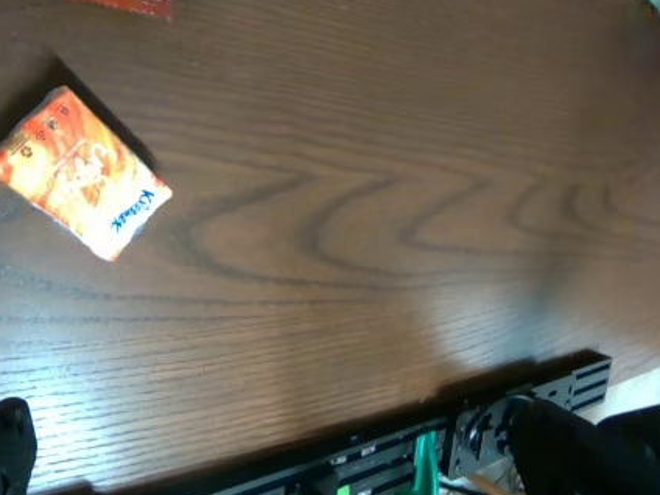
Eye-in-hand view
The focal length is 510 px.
fingertip aim correction toward the orange box seen at (63, 161) (centimeters): left by 9.6; up by 0.6
fingertips to the orange box seen at (63, 161) along approach axis (centimeters): 15.6
